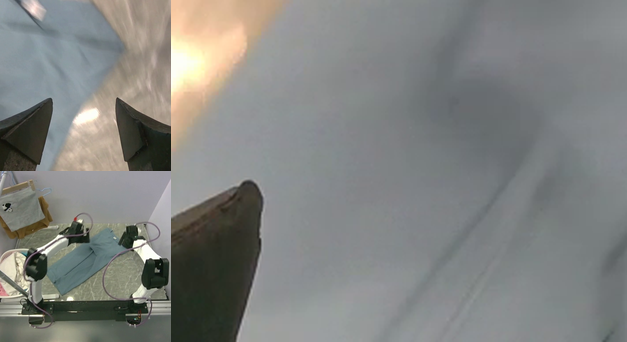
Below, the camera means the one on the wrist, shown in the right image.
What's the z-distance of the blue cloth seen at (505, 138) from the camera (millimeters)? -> Approximately 281mm.
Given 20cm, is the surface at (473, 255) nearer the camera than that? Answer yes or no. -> No.
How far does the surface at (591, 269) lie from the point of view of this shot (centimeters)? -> Approximately 29.7cm.
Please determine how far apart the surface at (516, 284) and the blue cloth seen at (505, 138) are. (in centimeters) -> Approximately 6.3cm.
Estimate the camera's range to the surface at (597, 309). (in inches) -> Approximately 11.8in.
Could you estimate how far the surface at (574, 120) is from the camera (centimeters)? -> Approximately 28.5cm.
